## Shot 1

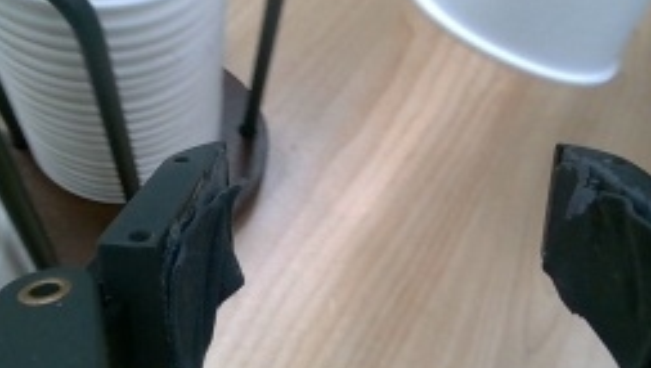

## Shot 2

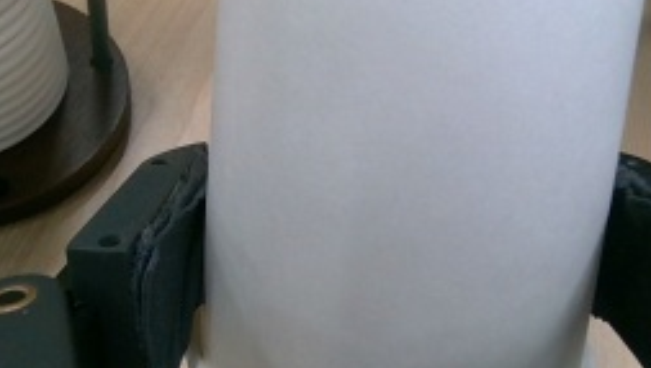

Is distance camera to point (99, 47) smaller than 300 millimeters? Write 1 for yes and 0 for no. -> 1
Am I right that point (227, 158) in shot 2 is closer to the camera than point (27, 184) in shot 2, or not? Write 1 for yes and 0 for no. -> 1
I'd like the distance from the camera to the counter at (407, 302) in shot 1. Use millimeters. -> Roughly 230 millimeters from the viewpoint.
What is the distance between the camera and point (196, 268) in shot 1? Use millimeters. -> Estimated at 85 millimeters.
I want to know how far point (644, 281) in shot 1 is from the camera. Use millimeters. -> Roughly 76 millimeters.
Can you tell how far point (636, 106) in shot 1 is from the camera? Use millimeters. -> Roughly 328 millimeters.
